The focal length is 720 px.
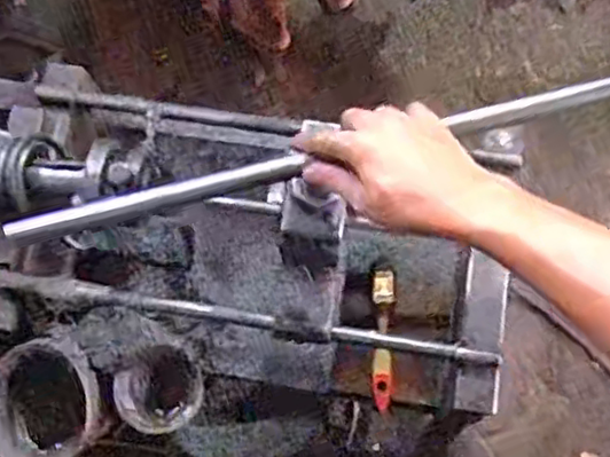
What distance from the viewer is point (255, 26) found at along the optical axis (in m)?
1.60

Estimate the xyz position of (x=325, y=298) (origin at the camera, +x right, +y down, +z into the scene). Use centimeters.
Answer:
(1.9, 6.7, 69.5)

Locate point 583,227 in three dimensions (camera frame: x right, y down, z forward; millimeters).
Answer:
(166, -1, 427)

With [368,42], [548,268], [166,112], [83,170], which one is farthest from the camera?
[368,42]

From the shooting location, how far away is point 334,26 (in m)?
1.61

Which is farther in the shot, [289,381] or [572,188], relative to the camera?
[572,188]

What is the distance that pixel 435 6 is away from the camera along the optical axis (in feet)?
5.27

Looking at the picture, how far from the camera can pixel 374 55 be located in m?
1.62

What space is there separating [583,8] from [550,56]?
0.496 ft

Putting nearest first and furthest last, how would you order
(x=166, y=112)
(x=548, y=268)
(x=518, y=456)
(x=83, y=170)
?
1. (x=548, y=268)
2. (x=83, y=170)
3. (x=166, y=112)
4. (x=518, y=456)

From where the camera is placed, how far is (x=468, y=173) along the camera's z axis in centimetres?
47.2

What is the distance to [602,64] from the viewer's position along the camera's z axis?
161.4 centimetres

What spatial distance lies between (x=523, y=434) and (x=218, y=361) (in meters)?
0.79

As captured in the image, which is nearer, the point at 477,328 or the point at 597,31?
the point at 477,328

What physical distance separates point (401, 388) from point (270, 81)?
988 mm

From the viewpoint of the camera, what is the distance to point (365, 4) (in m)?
1.61

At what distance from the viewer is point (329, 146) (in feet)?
1.68

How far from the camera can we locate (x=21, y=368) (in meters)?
0.73

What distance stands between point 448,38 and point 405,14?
0.11 m

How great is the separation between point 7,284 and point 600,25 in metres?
1.42

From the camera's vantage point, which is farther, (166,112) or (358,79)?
(358,79)

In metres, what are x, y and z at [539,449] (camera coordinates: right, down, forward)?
(0.437, 0.413, 1.340)

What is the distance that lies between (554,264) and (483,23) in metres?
1.30
